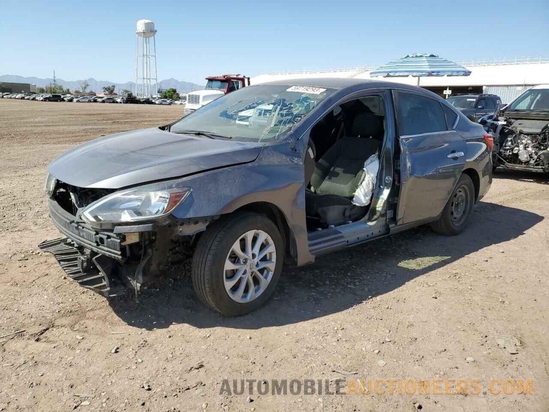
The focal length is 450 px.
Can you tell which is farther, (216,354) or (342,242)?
(342,242)

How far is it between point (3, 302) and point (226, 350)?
1877 millimetres

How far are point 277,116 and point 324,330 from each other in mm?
1840

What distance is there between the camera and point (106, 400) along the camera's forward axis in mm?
2535

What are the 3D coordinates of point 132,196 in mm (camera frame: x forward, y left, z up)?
(2949, 930, 61)

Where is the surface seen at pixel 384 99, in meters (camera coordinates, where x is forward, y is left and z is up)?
(4.55, -1.12, 1.07)

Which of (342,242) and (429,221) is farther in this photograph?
(429,221)

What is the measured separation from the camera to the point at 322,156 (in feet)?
16.9

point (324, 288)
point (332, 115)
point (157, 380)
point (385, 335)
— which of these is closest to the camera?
point (157, 380)

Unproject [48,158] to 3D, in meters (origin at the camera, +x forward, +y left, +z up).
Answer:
(10.34, 5.19, 1.10)

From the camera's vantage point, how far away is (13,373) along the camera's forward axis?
8.93 ft

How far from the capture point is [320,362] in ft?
9.72

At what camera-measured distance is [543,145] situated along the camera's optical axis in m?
8.89

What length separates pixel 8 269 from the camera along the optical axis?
4.10m

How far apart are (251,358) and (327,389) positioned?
0.56 m

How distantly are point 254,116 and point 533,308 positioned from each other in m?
2.93

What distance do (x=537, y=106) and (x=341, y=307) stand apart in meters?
8.39

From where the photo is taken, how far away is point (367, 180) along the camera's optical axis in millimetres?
4699

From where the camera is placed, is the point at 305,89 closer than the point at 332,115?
Yes

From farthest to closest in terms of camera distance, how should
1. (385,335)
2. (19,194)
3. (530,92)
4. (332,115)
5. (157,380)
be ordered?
(530,92)
(19,194)
(332,115)
(385,335)
(157,380)

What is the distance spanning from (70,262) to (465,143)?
440cm

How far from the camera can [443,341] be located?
129 inches

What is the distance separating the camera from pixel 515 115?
31.2 ft
